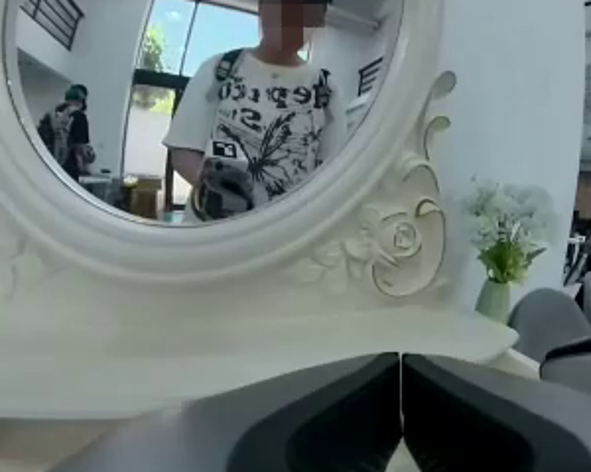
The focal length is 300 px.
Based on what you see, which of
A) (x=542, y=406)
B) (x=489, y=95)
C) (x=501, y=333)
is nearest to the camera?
(x=542, y=406)

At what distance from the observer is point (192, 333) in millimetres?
312

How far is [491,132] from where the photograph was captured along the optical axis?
397 mm

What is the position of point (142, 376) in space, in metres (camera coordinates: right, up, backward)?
(-0.130, -0.114, -0.243)

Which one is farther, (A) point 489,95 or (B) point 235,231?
(A) point 489,95

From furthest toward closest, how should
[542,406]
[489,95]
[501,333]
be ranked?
[489,95]
[501,333]
[542,406]

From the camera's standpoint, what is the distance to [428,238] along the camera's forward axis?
0.366 metres

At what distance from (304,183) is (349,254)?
0.322 feet

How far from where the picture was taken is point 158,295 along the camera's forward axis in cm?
30.0

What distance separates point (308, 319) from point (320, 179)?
0.524ft

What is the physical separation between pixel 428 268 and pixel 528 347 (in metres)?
0.410

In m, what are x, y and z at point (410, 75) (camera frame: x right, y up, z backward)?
(0.125, 0.191, -0.302)

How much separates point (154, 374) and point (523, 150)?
638 mm

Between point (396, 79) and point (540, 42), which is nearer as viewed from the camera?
point (396, 79)

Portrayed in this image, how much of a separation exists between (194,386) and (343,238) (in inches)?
8.12

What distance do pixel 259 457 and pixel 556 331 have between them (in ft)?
2.656

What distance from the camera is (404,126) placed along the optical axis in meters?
0.312

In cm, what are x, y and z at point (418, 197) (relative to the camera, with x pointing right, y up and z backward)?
(15.3, 4.8, -35.1)

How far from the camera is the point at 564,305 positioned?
1.832 ft

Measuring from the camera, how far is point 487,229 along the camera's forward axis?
0.313m

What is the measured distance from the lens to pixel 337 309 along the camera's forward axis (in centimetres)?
35.7

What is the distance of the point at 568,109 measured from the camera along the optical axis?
18.85 inches

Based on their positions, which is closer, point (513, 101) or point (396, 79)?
point (396, 79)
